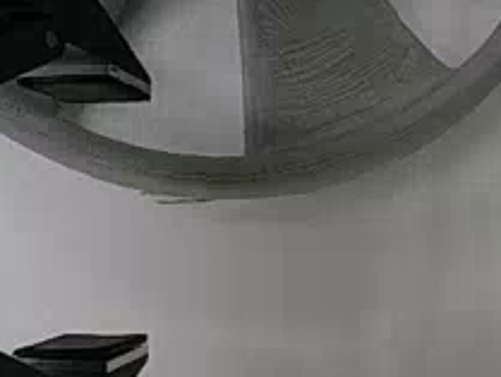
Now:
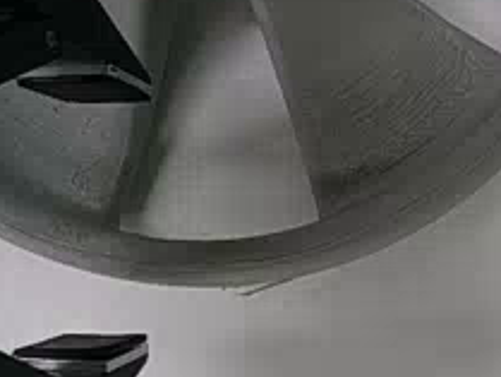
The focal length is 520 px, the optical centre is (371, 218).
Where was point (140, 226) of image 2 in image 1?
[80, 117]
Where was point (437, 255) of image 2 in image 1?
[335, 213]
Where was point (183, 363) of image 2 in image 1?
[84, 249]
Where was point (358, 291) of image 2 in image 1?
[258, 226]
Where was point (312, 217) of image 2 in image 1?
[239, 152]
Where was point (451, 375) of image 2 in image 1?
[319, 317]
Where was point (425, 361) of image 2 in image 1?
[300, 300]
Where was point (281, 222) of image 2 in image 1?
[206, 147]
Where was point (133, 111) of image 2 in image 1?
hidden
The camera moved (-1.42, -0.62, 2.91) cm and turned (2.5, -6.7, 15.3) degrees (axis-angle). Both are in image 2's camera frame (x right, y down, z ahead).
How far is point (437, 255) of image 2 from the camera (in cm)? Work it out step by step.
Same point in image 1: (335, 213)
Lens distortion: small
Corrected for the turn = (335, 213) rotated by (-2.5, 6.7, -15.3) degrees = (398, 237)
Parallax in x = 398 - 437 = -39 px
Pixels from centre = 398 - 371 = 27 px
Depth = (focal length · move right - pixels from centre · move ahead) / parallax = (520 · (-1.42) - 27 · 2.91) / (-39) = (-738.4 - 78.57) / (-39) = -816.97 / (-39) = 20.9 cm
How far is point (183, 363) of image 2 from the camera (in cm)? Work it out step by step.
Same point in image 1: (84, 249)
Lens distortion: small
Corrected for the turn = (84, 249) rotated by (-2.5, 6.7, -15.3) degrees = (177, 333)
Parallax in y = 333 - 363 = -30 px
Pixels from centre = 333 - 218 = 115 px
Depth = (focal length · move down - pixels from centre · move ahead) / parallax = (520 · (-0.62) - 115 · 2.91) / (-30) = (-322.4 - 334.65) / (-30) = -657.05 / (-30) = 21.9 cm
